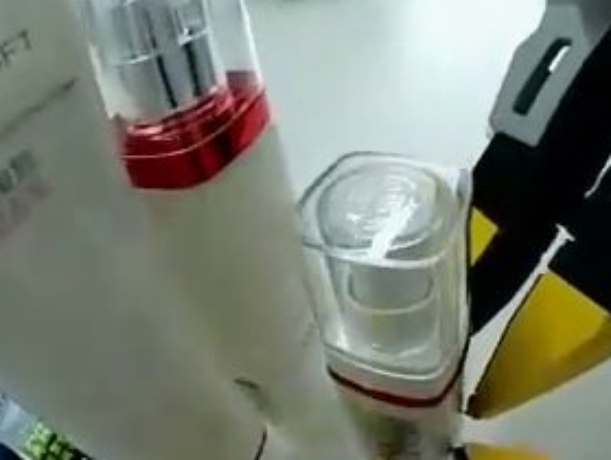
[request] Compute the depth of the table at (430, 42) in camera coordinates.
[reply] In this image, the depth of the table at (430, 42) is roughly 50.5 cm.
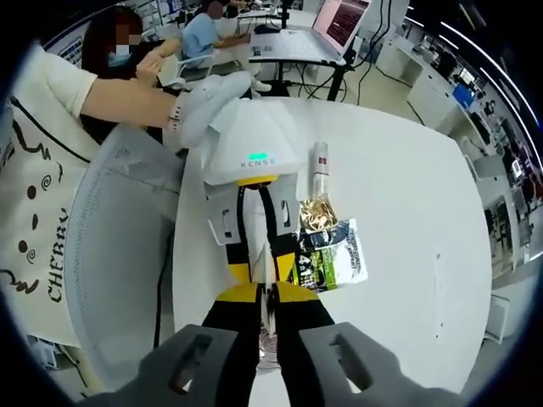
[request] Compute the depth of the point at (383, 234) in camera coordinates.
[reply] In this image, the depth of the point at (383, 234) is roughly 30.4 cm.
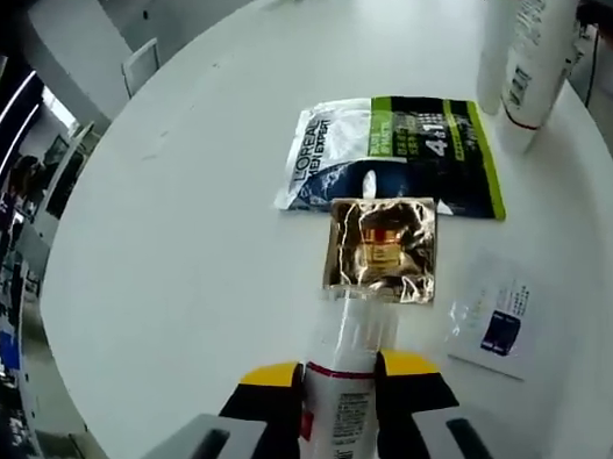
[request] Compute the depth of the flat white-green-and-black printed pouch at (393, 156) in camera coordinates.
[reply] In this image, the depth of the flat white-green-and-black printed pouch at (393, 156) is roughly 16.2 cm.
